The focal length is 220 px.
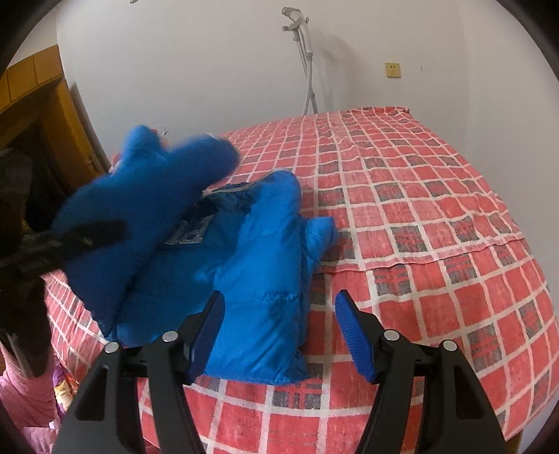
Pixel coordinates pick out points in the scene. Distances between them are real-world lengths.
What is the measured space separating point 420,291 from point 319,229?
122 millimetres

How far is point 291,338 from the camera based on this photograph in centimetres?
14.3

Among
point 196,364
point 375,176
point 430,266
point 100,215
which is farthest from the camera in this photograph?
point 375,176

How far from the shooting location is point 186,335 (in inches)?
2.93

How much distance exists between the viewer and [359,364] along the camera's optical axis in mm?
73

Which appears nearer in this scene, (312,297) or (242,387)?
(242,387)

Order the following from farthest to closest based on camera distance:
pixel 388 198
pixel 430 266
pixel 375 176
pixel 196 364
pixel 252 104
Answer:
1. pixel 252 104
2. pixel 375 176
3. pixel 388 198
4. pixel 430 266
5. pixel 196 364

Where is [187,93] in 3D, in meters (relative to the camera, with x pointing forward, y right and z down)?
(1.035, -0.569, -0.916)

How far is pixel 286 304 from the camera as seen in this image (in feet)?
0.52

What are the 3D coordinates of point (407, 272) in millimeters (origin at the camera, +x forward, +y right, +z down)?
(192, 133, 34)

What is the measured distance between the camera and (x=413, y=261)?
19.9cm

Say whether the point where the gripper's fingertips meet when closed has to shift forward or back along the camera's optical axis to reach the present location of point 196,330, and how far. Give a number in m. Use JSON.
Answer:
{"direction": "back", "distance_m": 0.052}

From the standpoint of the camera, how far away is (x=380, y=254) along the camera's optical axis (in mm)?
217

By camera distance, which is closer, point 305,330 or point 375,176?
point 305,330

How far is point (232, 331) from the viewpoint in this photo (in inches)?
6.06

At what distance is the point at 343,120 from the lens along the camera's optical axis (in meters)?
0.60

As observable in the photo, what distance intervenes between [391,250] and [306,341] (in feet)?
0.44

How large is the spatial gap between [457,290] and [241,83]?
130.2 centimetres

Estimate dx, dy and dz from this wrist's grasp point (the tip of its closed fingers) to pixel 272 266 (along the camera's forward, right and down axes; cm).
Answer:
(5.1, -0.6, -1.3)

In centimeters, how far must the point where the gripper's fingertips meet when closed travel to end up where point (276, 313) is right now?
3.0

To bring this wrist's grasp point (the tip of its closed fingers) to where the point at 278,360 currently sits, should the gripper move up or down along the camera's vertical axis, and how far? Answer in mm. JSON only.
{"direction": "down", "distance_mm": 45}

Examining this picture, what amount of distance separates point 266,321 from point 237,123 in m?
1.29

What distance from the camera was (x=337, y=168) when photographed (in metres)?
0.38

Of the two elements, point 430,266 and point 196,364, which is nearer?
point 196,364

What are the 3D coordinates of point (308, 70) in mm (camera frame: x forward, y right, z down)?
(755, 137, -773)

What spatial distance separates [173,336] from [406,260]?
22.2cm

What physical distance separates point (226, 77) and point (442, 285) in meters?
1.34
